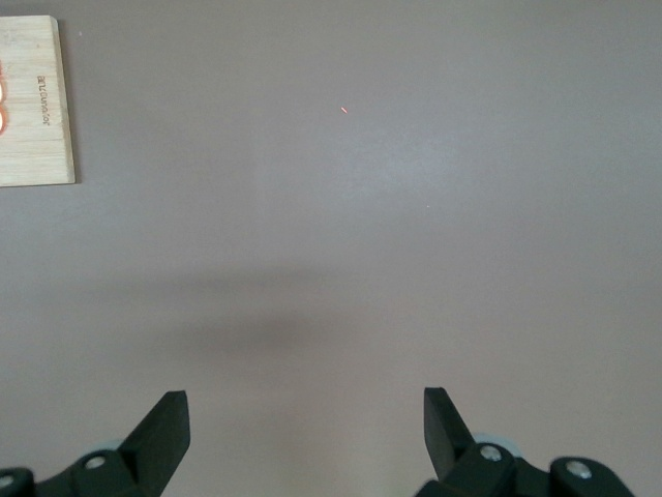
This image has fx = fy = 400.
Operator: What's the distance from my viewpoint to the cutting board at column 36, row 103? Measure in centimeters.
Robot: Depth: 58.1 cm.
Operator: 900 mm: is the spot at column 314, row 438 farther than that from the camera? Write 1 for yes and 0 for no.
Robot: 0
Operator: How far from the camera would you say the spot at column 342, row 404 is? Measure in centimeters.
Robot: 64.9 cm from the camera.
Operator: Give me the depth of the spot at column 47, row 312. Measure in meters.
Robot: The spot at column 47, row 312 sits about 0.630 m away.
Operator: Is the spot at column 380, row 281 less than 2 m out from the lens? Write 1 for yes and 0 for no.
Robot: 1
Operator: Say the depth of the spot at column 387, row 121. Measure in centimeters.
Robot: The camera is 60.2 cm from the spot at column 387, row 121.
